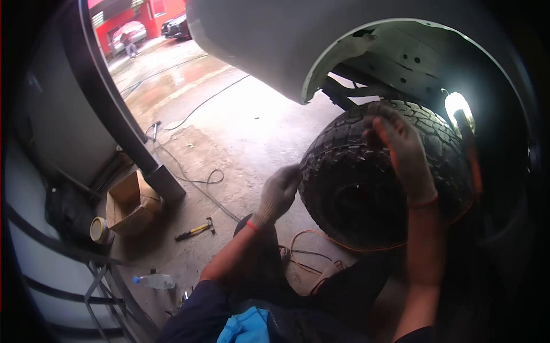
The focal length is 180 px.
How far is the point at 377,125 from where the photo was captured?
228mm

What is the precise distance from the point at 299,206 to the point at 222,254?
0.753 metres

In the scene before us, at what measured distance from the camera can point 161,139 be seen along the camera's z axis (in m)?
1.430

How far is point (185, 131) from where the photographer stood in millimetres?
1490

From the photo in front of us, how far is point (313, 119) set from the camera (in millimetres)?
1475

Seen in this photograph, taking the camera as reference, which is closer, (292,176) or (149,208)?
(292,176)

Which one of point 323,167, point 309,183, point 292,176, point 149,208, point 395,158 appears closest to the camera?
point 395,158

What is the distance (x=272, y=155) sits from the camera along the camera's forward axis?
1288mm

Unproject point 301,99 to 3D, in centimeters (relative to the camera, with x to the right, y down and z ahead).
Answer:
(9.6, -26.5, 53.5)

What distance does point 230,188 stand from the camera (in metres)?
1.158

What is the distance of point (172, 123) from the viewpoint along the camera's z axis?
153.7 centimetres

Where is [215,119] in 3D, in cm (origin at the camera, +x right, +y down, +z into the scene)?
(-54.2, -56.2, 152.5)

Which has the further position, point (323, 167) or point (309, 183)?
point (309, 183)

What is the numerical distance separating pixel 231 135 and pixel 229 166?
0.998 feet

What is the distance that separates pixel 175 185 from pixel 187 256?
1.507 ft

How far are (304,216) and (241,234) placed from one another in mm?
687

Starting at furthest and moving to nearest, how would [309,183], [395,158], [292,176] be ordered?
[309,183]
[292,176]
[395,158]

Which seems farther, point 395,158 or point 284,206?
point 284,206

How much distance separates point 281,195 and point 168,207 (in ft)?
3.144

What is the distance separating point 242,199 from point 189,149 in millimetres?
693

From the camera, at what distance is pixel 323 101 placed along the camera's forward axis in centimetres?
162.3

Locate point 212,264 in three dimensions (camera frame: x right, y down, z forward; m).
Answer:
(-0.140, 0.198, 0.354)

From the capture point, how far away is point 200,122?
151.6cm
